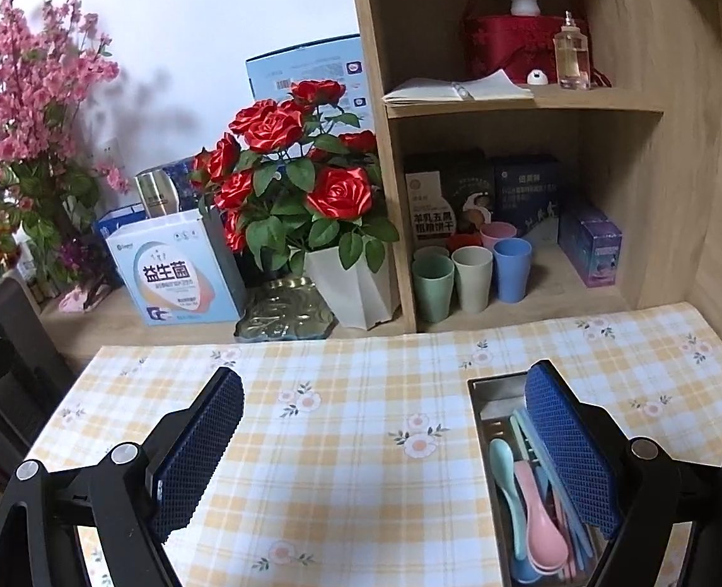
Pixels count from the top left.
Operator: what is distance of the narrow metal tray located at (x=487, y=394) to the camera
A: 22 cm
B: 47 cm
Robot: B
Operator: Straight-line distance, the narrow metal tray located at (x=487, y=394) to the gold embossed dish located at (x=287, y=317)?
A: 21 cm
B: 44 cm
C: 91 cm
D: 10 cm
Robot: B
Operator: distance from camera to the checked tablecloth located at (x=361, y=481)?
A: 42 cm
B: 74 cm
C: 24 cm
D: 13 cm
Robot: A
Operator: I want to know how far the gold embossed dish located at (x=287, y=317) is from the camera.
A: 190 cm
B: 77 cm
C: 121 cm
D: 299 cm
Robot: B
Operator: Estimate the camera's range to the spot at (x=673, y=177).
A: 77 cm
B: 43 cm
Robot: B
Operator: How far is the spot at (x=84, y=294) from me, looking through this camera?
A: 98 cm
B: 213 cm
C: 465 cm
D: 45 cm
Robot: A
